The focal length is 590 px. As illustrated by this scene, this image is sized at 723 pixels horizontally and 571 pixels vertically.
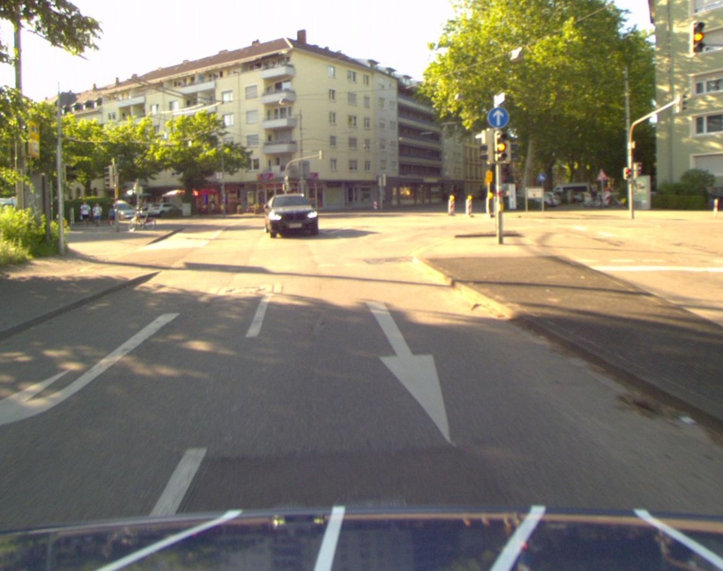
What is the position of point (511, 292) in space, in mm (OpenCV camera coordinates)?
(1845, 53, 7498)

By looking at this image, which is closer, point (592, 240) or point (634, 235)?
point (592, 240)

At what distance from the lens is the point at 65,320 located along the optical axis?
354 inches

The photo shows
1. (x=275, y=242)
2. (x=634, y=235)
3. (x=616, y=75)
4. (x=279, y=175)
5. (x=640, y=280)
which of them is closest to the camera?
(x=640, y=280)

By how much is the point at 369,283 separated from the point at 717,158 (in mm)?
42273

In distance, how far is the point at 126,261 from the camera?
17.4 meters

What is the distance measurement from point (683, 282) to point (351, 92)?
65.0m

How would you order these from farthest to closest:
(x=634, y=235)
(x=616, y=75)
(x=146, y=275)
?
1. (x=616, y=75)
2. (x=634, y=235)
3. (x=146, y=275)

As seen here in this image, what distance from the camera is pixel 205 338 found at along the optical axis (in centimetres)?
736

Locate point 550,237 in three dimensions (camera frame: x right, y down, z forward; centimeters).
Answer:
(467, -123, 1481)

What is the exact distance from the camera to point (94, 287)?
11.7 m

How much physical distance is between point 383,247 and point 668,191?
3527 cm

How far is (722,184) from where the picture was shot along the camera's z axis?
39.9 meters

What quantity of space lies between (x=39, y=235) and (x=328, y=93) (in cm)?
5150

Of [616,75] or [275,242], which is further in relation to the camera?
[616,75]

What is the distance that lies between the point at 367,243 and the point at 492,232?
368cm

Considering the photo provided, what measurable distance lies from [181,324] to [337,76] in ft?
216

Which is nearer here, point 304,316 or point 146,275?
point 304,316

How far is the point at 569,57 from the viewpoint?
39.3 metres

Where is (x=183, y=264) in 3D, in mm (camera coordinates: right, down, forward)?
(-4953, -614, 16086)

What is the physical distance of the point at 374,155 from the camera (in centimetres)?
7419

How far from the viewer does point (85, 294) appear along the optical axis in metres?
10.9

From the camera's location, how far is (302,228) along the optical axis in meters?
23.2
